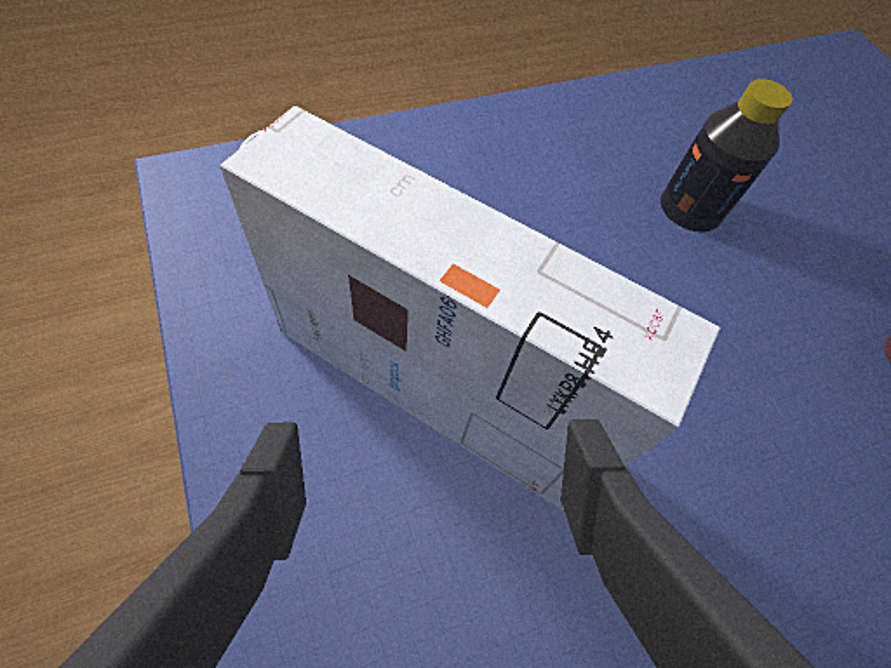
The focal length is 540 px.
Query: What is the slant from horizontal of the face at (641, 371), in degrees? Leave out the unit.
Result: 0
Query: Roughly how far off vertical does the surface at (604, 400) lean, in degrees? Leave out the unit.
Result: 0
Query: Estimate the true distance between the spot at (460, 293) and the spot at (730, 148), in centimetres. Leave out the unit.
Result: 28.3
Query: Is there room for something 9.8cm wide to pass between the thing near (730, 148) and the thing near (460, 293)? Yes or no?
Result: Yes
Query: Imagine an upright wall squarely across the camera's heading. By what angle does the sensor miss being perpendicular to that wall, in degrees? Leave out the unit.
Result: 30
